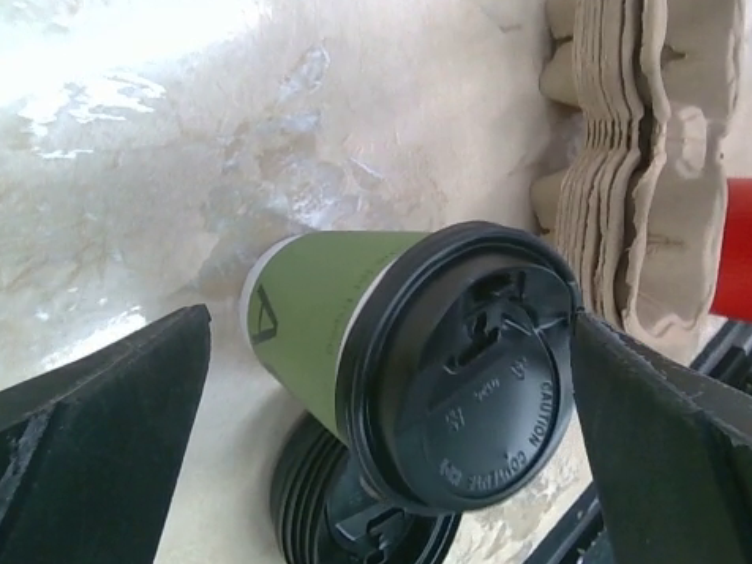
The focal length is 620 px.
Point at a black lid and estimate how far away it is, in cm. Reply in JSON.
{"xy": [462, 391], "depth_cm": 17.6}
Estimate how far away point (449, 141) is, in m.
0.320
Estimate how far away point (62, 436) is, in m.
0.085
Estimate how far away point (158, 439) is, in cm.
11.8
